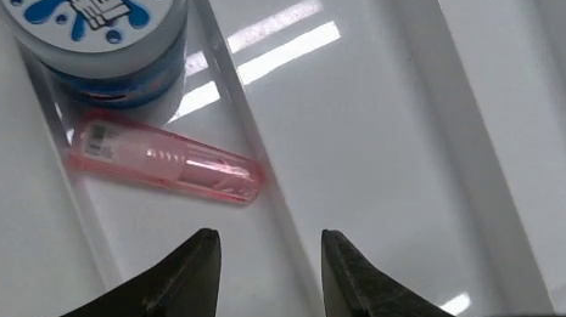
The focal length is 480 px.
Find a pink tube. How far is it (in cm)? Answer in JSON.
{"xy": [121, 148], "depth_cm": 20.9}
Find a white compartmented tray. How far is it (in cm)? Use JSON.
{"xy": [408, 49], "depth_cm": 25.8}
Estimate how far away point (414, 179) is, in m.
0.25
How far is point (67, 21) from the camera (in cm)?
15.3
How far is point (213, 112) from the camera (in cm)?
23.2
